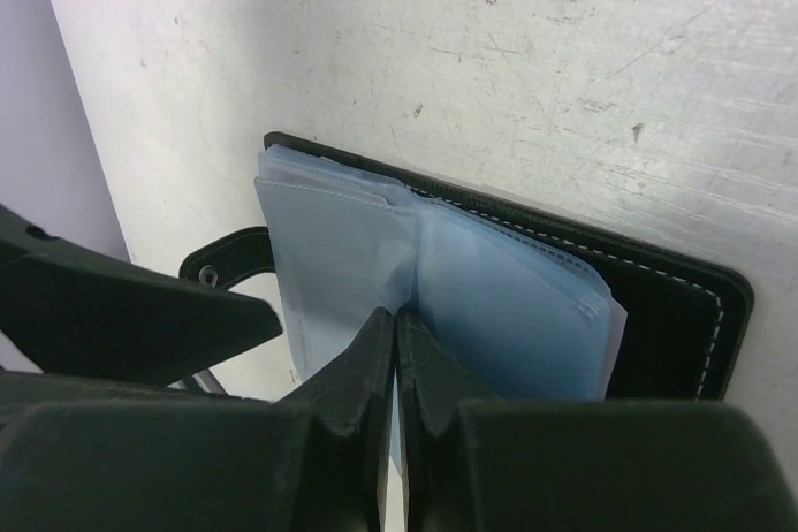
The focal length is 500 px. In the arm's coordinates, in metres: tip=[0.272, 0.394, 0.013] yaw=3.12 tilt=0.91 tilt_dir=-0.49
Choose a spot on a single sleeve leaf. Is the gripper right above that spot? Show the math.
Single sleeve leaf: at (396, 282)
Where the gripper would land: (411, 309)
Error right in the picture ≈ 0.004 m
Error up in the picture ≈ 0.014 m
Picture right, in the arm's axes = (cos(yaw), sin(yaw)) = (cos(3.12), sin(3.12)) = (-1.000, 0.022)
Picture up, in the arm's axes = (-sin(yaw), cos(yaw)) = (-0.022, -1.000)
Move = error right · picture right + error up · picture up = 0.004 · (-1.000, 0.022) + 0.014 · (-0.022, -1.000) = (-0.004, -0.014) m
New position = tip + move = (0.272, 0.394) + (-0.004, -0.014) = (0.268, 0.380) m
Distance to move = √((-0.004)² + (-0.014)²) = 0.015 m
Lined up (within 0.02 m)? 0.015 < 0.02, so yes
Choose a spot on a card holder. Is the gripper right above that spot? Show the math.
Card holder: at (671, 289)
Where the gripper would land: (411, 309)
Error right in the picture ≈ 0.069 m
Error up in the picture ≈ 0.042 m
Picture right, in the arm's axes = (cos(yaw), sin(yaw)) = (cos(3.12), sin(3.12)) = (-1.000, 0.022)
Picture up, in the arm's axes = (-sin(yaw), cos(yaw)) = (-0.022, -1.000)
Move = error right · picture right + error up · picture up = 0.069 · (-1.000, 0.022) + 0.042 · (-0.022, -1.000) = (-0.070, -0.040) m
New position = tip + move = (0.272, 0.394) + (-0.070, -0.040) = (0.202, 0.354) m
Distance to move = √((-0.070)² + (-0.040)²) = 0.081 m
Lined up (within 0.02 m)? 0.081 ≥ 0.02, so no
